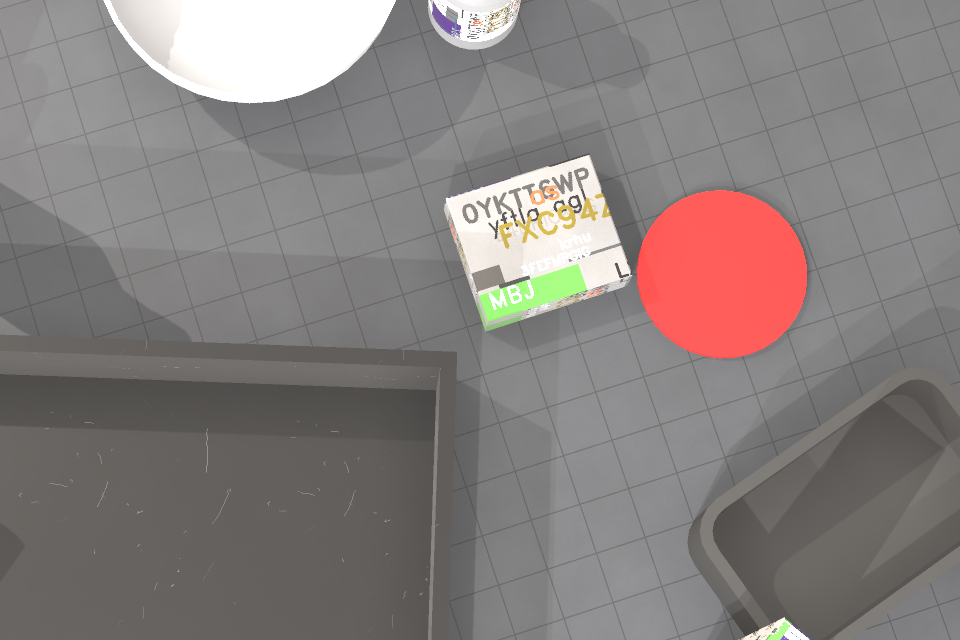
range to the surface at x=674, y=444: 4.6 ft
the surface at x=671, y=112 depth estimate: 4.7 ft
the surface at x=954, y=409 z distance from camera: 4.5 ft
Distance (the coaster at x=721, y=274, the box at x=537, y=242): 0.4 ft
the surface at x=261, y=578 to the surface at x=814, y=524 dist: 1.0 ft
